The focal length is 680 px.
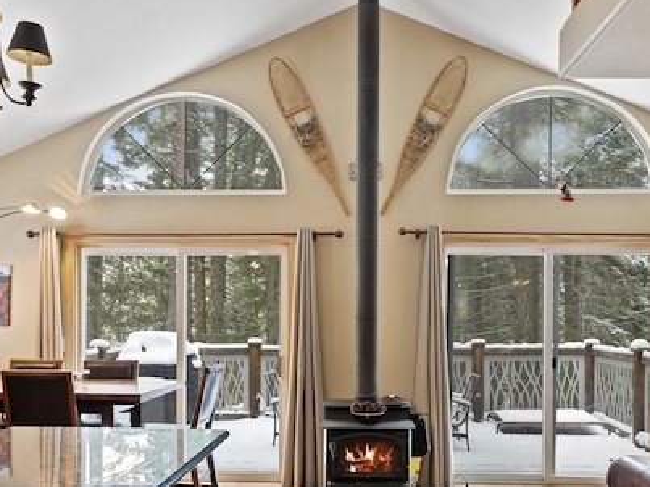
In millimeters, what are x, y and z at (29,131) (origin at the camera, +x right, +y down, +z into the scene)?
(-2254, -856, 5326)

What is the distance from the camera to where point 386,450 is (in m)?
4.32

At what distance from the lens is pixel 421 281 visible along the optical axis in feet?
17.1

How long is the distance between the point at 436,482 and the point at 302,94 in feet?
10.3

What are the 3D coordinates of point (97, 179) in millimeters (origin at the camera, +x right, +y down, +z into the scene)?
(-1839, -515, 5614)

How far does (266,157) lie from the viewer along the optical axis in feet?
18.1

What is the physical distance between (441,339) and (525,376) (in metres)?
0.84

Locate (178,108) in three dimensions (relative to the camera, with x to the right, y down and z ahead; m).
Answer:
(-1.19, -1.09, 5.63)

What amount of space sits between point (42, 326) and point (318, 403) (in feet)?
7.27

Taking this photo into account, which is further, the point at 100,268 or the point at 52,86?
the point at 100,268

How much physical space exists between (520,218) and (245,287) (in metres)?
2.25

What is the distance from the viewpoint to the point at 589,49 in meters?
2.63

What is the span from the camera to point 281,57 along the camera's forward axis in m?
5.45

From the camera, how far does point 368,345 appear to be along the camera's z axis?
4.72 meters

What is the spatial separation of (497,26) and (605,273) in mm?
2118

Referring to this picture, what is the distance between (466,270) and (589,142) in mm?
1409

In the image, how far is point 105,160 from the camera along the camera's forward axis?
5631 mm

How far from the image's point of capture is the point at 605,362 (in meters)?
5.34

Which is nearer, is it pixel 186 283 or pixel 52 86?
pixel 52 86

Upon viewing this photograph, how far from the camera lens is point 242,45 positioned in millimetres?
5319
